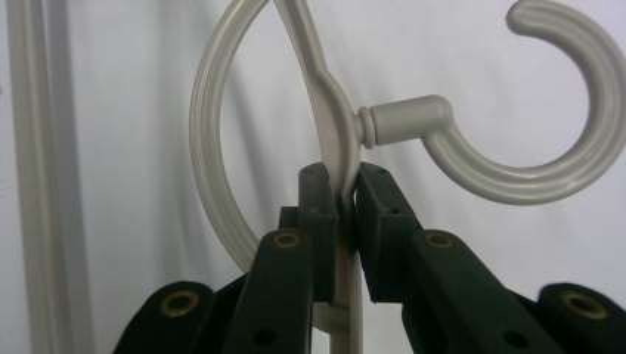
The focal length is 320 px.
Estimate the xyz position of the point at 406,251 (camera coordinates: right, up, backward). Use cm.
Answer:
(2.0, -1.6, -7.0)

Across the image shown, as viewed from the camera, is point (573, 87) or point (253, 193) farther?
point (573, 87)

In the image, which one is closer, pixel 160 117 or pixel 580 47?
pixel 580 47

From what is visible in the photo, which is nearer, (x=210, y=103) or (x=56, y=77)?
(x=210, y=103)

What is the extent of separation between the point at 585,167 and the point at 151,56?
190 mm

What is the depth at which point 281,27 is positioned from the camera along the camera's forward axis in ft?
0.604

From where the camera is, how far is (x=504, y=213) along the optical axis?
7.00 inches

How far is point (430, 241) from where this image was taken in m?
0.068

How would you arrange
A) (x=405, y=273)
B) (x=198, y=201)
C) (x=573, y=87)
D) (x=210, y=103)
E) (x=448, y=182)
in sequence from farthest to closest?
(x=573, y=87) > (x=448, y=182) > (x=198, y=201) > (x=210, y=103) > (x=405, y=273)

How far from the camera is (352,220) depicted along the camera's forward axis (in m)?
0.090

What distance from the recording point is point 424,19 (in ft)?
0.665

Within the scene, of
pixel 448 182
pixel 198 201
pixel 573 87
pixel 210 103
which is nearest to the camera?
pixel 210 103

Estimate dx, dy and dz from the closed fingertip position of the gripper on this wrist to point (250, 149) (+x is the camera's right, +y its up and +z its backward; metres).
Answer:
(-0.040, 0.020, -0.051)

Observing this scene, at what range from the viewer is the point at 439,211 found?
172mm

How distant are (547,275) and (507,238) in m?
0.029

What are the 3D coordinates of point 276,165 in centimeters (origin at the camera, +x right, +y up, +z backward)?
(-1.8, 0.5, -16.4)

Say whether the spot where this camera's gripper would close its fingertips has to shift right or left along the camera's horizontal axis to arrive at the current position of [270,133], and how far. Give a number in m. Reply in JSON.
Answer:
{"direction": "left", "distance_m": 0.030}

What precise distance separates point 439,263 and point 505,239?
0.141m

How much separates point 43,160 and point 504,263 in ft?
0.769

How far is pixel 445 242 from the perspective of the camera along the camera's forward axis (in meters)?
0.068

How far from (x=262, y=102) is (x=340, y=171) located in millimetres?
94

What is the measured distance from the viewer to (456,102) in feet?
0.627

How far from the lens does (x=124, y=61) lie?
0.165 metres

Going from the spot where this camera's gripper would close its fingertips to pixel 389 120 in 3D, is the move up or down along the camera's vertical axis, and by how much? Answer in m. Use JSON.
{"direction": "up", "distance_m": 0.022}

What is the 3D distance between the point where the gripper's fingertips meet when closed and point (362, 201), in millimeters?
27

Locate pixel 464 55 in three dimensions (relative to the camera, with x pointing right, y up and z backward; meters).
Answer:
(0.095, 0.076, -0.201)

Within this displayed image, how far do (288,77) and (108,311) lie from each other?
0.142 metres
